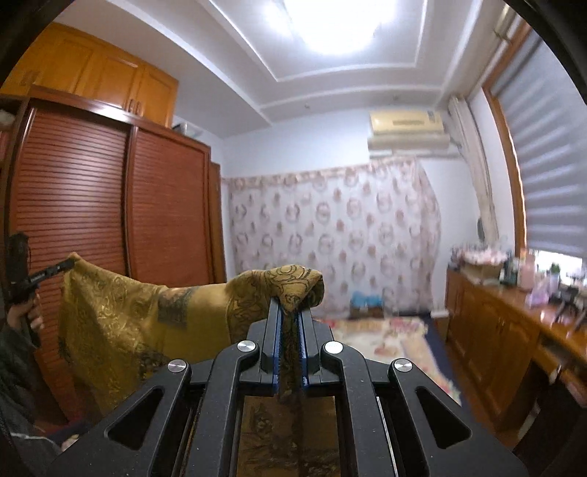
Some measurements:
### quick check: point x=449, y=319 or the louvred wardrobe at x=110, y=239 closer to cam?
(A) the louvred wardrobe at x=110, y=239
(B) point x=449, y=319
(A) the louvred wardrobe at x=110, y=239

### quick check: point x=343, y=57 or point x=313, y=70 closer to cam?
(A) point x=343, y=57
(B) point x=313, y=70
(A) point x=343, y=57

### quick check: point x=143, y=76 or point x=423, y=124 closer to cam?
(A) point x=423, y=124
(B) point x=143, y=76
(B) point x=143, y=76

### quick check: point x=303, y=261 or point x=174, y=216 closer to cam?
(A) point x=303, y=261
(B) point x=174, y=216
(B) point x=174, y=216

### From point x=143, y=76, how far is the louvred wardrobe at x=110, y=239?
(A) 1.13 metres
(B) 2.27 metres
(A) 1.13 metres

